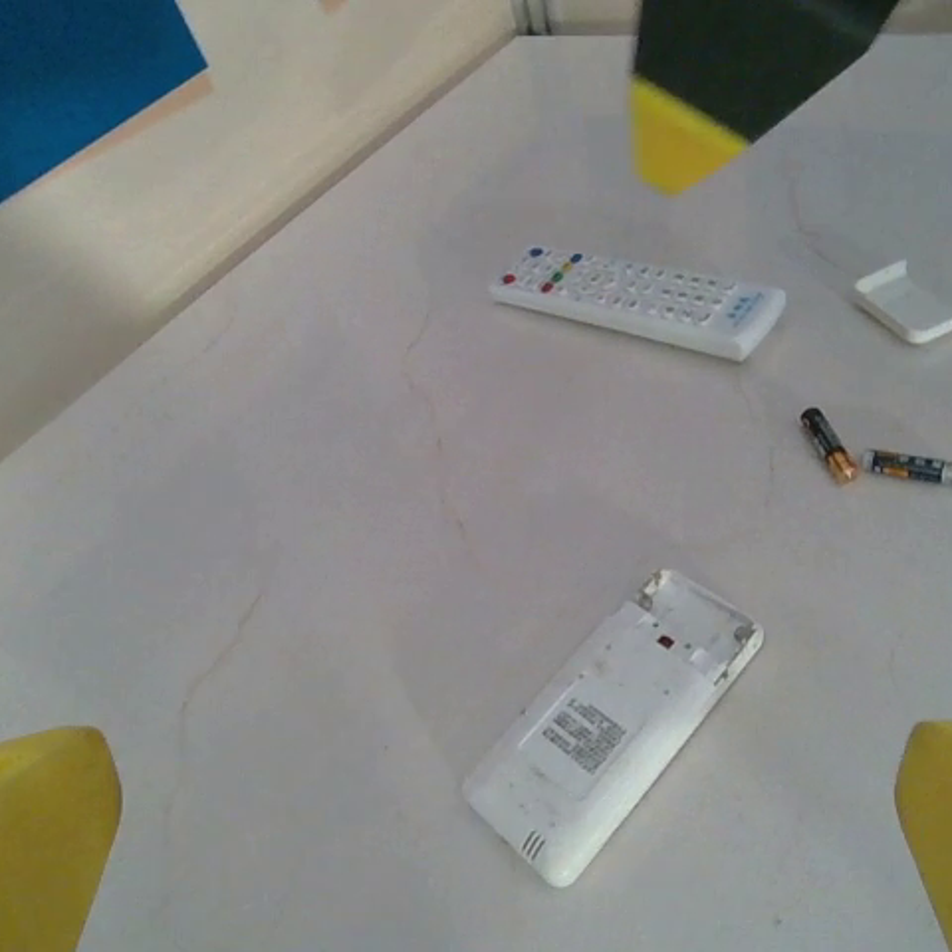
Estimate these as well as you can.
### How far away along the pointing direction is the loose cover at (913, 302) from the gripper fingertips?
Roughly 34.7 cm

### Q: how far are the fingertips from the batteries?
Roughly 31.4 cm

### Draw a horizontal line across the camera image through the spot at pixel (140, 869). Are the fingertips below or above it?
Above

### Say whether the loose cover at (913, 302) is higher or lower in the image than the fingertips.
Higher

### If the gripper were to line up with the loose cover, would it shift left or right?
Right

